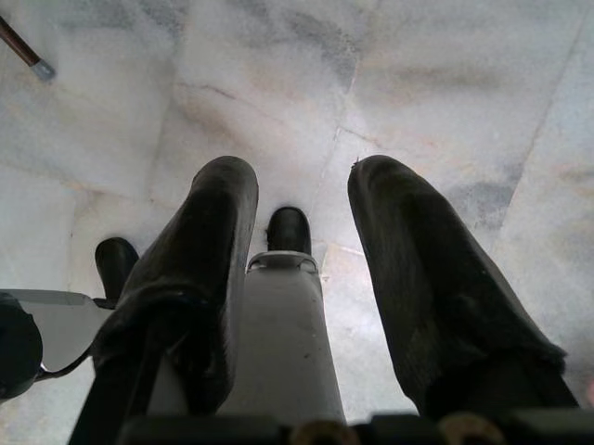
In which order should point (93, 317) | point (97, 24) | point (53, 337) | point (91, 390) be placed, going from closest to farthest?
1. point (91, 390)
2. point (53, 337)
3. point (93, 317)
4. point (97, 24)

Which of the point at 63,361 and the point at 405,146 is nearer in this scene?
the point at 63,361

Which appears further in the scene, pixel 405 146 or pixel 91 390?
pixel 405 146

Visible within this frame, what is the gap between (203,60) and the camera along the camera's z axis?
612 millimetres

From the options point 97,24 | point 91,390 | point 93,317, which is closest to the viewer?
point 91,390

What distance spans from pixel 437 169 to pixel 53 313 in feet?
1.883

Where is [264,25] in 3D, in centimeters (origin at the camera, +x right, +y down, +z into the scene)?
(-5.1, -31.4, 60.7)

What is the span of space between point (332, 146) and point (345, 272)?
0.215m

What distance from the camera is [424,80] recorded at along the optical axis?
2.024ft

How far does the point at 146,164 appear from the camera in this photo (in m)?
0.629

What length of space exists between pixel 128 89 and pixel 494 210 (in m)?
0.652

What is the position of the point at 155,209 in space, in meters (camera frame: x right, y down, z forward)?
(-0.239, -0.013, 0.637)

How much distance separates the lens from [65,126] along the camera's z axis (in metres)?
0.623

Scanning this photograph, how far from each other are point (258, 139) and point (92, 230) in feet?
1.067

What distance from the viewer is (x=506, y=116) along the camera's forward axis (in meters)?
0.625

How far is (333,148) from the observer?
627mm

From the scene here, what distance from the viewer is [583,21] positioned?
24.08 inches

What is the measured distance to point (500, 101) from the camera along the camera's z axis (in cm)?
62.2

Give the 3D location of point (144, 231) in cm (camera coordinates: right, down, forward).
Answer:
(-25.9, 2.3, 64.0)

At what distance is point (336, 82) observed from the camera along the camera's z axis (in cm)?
61.5

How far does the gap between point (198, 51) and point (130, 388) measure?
638mm

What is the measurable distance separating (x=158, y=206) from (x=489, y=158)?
570 mm

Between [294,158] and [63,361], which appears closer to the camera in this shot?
[63,361]
